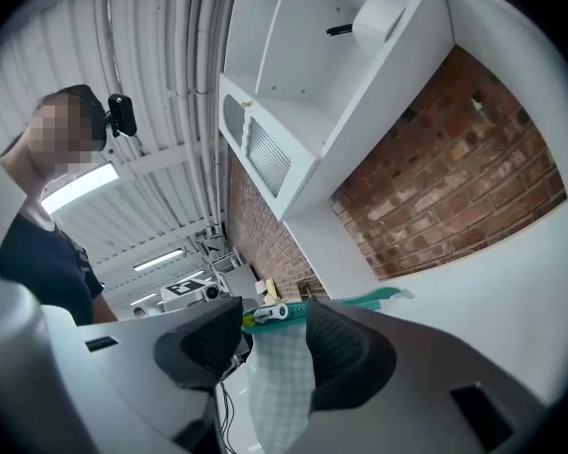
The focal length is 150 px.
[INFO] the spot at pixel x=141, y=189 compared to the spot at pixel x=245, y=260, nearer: the spot at pixel x=141, y=189
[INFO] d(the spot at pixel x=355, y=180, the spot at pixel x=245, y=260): 280.6 centimetres
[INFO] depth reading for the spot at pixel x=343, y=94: 38.8 centimetres
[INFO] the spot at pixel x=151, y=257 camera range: 304.5 centimetres
